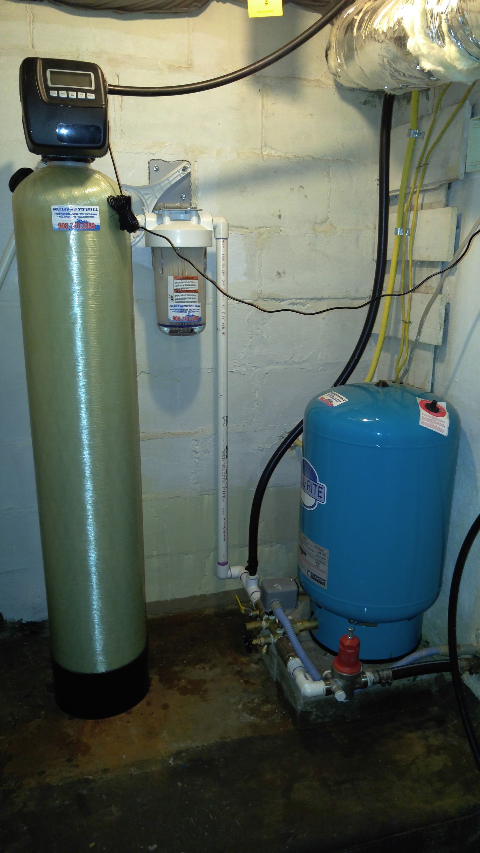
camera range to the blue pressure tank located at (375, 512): 1.60 metres
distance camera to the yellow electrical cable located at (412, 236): 1.86 metres
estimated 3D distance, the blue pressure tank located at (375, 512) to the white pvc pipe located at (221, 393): 0.58 metres
